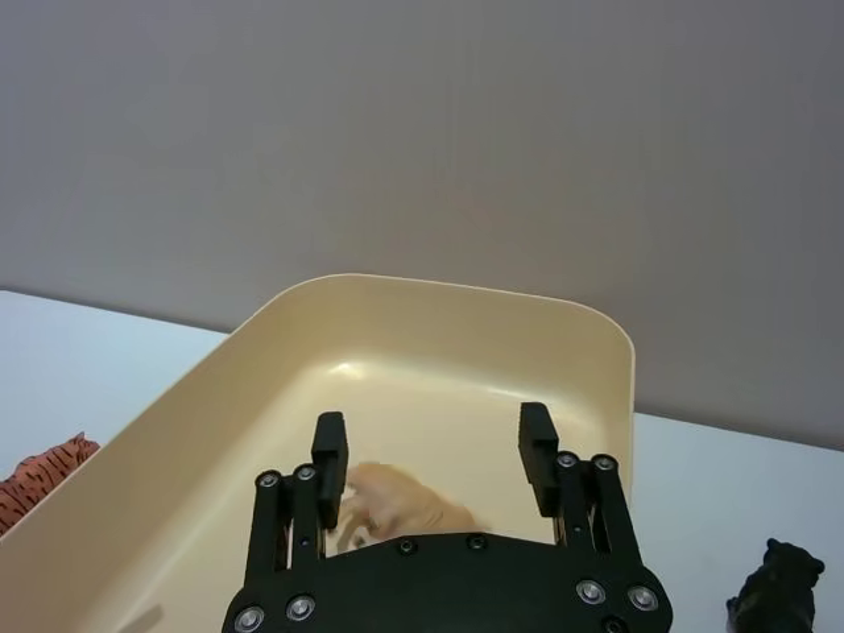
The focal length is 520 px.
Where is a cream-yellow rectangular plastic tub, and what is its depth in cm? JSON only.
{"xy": [429, 365], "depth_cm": 39.7}
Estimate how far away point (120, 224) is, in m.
0.454
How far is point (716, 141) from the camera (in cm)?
26.9
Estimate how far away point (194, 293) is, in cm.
47.2
